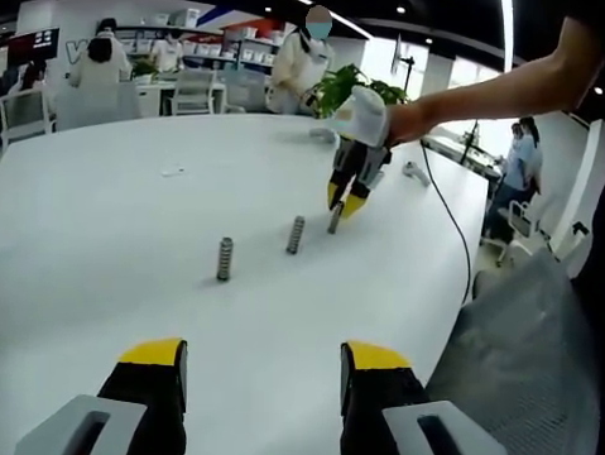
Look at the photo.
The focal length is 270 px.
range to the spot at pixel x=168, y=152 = 0.62 m.
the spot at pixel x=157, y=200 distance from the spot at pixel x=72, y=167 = 0.30 m.
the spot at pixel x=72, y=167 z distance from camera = 0.44 m.
